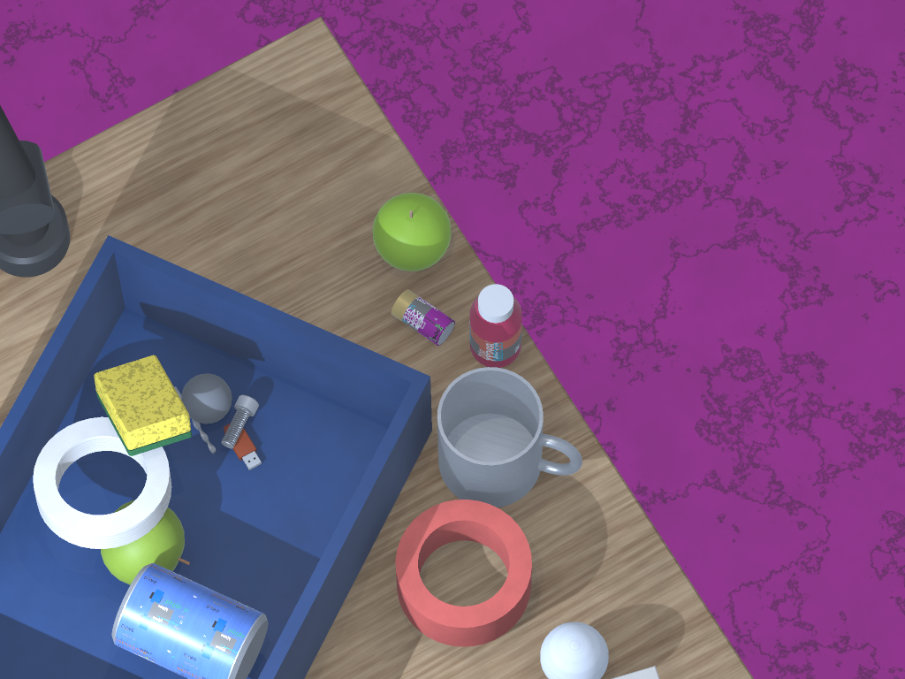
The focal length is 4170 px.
Operator: the depth at the bolt near (239, 419)? Tell me briefly.
Robot: Around 354 cm.
Operator: the depth at the plug near (246, 449)? Tell me briefly.
Robot: Around 354 cm.
Operator: the depth at the spot at (192, 527)? Tell me briefly.
Robot: Around 352 cm.
Operator: the depth at the spot at (132, 449)? Tell me briefly.
Robot: Around 343 cm.
